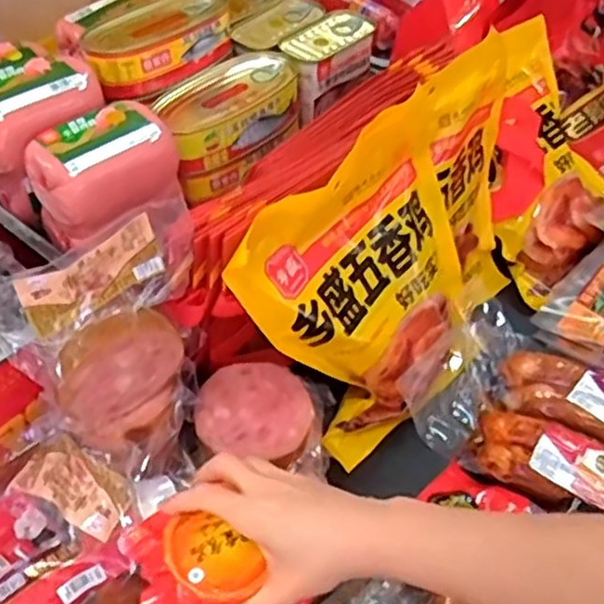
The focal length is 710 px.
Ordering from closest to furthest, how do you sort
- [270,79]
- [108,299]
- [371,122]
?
1. [108,299]
2. [371,122]
3. [270,79]

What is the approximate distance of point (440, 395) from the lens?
66.6cm

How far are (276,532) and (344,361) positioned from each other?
0.638 ft

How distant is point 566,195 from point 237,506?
530 mm

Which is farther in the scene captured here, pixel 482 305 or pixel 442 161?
pixel 482 305

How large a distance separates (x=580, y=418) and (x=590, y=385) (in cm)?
3.6

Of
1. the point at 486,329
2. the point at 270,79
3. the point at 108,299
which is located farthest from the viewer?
the point at 486,329

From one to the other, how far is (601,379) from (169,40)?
0.502 meters

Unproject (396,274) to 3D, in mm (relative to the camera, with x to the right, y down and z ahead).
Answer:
(82, -24, 619)

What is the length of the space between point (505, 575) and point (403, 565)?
2.30 inches

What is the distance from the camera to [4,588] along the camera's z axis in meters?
0.508

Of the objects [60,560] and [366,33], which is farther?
[366,33]

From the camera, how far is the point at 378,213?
2.015 feet

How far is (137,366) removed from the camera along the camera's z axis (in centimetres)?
51.1

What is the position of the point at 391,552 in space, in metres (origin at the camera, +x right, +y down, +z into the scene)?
(0.050, 0.141, 0.414)

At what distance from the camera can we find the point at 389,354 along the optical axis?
63.0 cm

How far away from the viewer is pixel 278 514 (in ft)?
1.496

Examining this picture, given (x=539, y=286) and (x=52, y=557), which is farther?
(x=539, y=286)

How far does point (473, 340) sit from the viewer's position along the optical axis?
27.40 inches

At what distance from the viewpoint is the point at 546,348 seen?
71.8 cm

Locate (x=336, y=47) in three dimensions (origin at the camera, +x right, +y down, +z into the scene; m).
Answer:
(0.031, -0.227, 0.624)

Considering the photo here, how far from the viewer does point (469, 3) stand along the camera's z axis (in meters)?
0.749

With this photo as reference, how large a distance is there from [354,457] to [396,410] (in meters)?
0.057
